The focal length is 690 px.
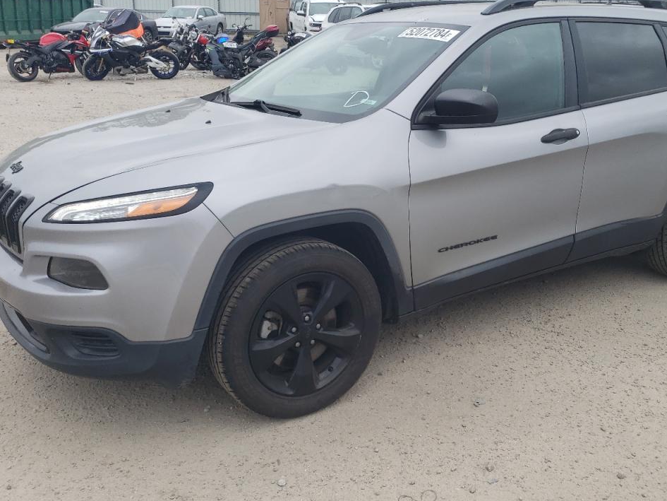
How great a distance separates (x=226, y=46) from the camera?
16400 mm

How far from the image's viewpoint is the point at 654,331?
375 cm

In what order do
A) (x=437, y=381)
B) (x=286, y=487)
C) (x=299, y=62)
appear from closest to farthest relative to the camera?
(x=286, y=487), (x=437, y=381), (x=299, y=62)

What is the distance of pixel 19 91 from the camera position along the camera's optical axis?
1334cm

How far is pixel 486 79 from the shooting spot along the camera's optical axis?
3320mm

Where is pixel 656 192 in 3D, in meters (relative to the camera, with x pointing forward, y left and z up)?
(3.92, -1.88, 0.34)

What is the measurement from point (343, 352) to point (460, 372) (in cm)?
71

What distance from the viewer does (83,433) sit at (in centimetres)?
299

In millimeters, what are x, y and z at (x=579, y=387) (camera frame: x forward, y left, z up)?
(3229, -1160, -644)

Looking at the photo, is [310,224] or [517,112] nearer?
[310,224]

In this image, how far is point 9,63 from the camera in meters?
14.6

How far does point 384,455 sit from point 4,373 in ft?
6.26

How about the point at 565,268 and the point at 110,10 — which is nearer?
the point at 565,268

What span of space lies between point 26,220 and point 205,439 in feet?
3.67

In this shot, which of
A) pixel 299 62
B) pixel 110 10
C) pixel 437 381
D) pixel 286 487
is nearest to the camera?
pixel 286 487

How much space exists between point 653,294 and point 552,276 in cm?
64

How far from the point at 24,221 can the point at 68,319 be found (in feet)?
1.41

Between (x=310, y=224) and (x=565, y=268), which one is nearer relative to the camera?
(x=310, y=224)

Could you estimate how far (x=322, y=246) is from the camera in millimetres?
2853

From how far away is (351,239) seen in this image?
312 centimetres

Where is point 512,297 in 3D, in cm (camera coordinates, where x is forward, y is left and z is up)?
(424, -111, -29)

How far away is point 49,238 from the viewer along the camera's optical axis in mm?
2599

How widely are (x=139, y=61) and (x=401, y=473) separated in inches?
575
